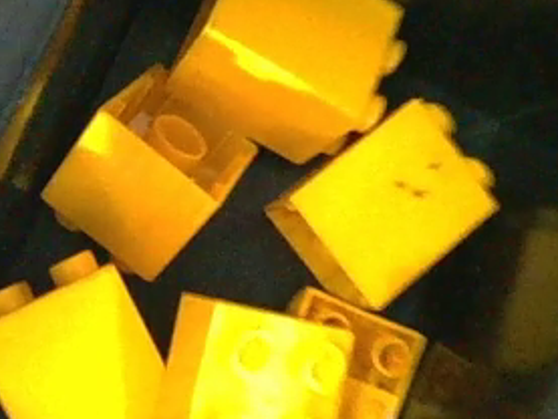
Panning which way, left or right, would carry the yellow lego brick at (383,214) out of view before it ever reaches the centre?
Answer:
Left.
If something struck the yellow lego brick at (383,214) on its right as seen in the photo, would the yellow lego brick at (383,214) move toward the middle or the edge of the frame?
Answer:
The middle.
